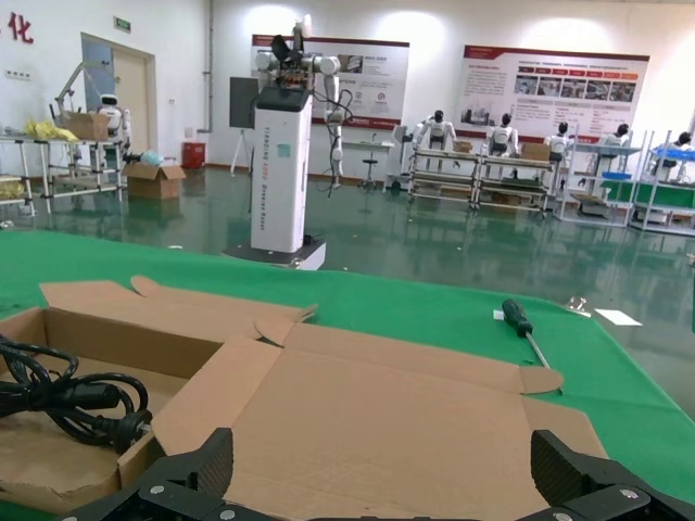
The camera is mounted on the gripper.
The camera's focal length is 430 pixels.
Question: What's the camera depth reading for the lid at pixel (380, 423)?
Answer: about 0.37 m

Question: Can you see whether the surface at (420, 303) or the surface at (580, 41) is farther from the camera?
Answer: the surface at (580, 41)

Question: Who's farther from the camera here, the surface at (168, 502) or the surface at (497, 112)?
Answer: the surface at (497, 112)

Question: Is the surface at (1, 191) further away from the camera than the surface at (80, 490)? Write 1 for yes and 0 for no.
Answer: 1

